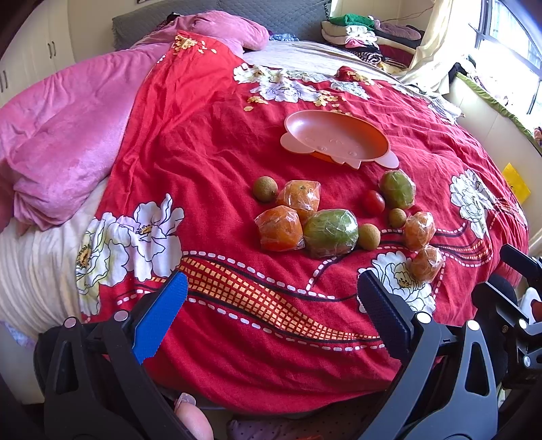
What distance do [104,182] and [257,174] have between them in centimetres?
24.2

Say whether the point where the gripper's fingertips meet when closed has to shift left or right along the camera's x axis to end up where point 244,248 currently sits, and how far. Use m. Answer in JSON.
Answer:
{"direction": "left", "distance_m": 0.022}

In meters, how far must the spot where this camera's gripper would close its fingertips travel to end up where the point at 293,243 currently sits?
0.05

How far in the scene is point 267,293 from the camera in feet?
0.53

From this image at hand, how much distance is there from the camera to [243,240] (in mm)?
181

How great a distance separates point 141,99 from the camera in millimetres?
253

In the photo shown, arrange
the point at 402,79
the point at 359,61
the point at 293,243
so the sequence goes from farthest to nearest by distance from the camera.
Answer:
the point at 402,79 → the point at 359,61 → the point at 293,243

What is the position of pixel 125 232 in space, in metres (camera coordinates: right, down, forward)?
(-0.147, 0.016, 0.174)

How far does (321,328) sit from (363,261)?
0.257 ft

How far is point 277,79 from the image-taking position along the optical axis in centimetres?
46.2

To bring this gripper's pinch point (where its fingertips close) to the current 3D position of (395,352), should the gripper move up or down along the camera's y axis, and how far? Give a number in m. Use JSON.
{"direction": "down", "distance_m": 0.022}

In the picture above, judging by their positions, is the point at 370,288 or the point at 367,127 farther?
the point at 367,127

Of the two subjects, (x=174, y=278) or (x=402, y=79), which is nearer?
(x=174, y=278)

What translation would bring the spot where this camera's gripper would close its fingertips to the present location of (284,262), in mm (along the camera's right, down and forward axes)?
(12, 4, 47)

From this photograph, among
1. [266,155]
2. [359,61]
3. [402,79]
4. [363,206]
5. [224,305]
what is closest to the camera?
[224,305]

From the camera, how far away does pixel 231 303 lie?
15.3 centimetres

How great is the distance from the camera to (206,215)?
0.624 feet

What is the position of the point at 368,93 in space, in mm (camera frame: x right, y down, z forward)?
(258, -326, 439)

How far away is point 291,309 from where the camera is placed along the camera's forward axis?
0.15 m

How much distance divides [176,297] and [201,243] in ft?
0.28

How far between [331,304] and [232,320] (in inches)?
3.16

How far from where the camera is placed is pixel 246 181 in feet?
0.76

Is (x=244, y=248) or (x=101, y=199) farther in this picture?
(x=101, y=199)

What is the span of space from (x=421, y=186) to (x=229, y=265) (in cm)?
26.9

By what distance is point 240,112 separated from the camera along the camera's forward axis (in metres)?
0.32

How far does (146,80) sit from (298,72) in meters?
0.43

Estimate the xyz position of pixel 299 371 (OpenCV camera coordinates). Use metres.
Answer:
(0.024, 0.126, 0.134)
